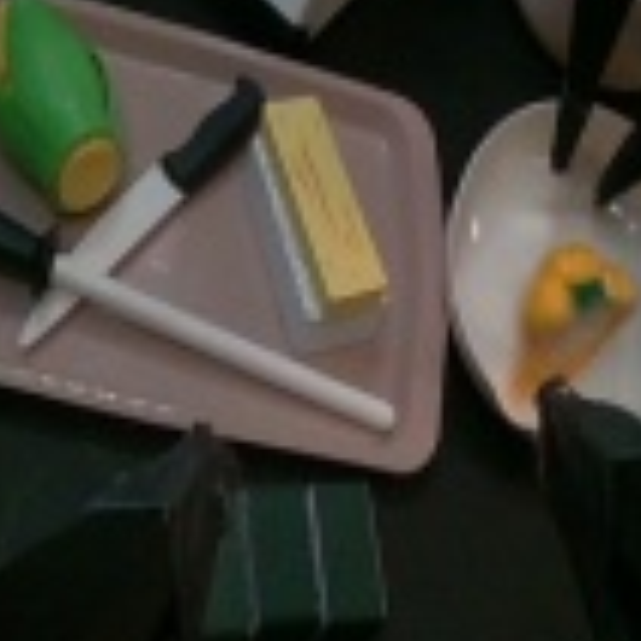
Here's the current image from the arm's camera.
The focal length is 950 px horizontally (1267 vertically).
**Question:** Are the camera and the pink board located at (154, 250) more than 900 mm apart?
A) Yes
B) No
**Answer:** B

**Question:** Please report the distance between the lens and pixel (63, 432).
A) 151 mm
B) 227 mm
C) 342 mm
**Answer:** C

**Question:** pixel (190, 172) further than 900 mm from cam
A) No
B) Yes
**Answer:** A

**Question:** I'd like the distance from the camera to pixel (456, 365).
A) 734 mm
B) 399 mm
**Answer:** B

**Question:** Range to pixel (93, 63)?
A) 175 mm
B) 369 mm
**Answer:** B

